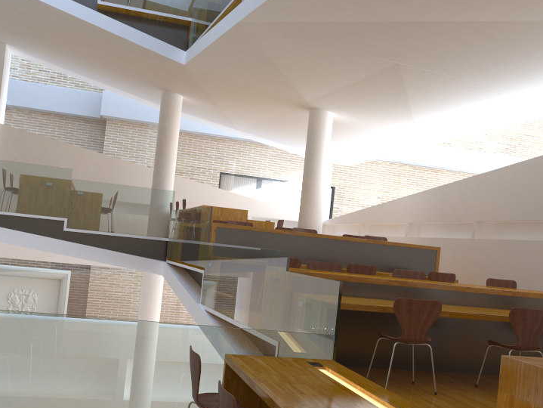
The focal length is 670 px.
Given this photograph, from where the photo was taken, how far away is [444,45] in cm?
748

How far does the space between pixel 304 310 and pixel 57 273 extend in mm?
10848

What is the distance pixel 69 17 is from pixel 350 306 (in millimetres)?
7762

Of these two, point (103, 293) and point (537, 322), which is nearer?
point (537, 322)

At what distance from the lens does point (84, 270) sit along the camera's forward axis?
14.9 m

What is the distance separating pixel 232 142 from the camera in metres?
15.9

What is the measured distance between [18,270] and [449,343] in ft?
36.6

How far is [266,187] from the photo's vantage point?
52.7 feet

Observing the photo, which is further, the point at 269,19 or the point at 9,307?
the point at 9,307

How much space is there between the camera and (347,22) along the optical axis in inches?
288

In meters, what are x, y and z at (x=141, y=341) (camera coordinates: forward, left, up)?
(4.37, 0.85, -0.90)

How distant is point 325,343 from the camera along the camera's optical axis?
460 cm

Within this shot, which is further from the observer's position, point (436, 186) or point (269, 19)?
point (436, 186)

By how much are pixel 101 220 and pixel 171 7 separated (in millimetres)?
3589

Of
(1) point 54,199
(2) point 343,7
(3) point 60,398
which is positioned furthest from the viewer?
(1) point 54,199

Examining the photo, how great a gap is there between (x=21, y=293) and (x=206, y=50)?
788cm

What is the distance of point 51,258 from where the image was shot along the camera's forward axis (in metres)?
14.5

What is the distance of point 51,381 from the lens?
4261mm

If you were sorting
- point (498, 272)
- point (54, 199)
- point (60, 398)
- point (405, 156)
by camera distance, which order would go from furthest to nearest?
point (405, 156), point (54, 199), point (498, 272), point (60, 398)

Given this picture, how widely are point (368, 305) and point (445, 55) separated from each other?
154 inches

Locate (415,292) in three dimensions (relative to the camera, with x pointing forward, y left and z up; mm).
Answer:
(5978, -1297, -791)

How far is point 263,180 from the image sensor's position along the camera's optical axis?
16067 millimetres

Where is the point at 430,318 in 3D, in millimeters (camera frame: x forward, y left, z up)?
(4903, -1178, -845)
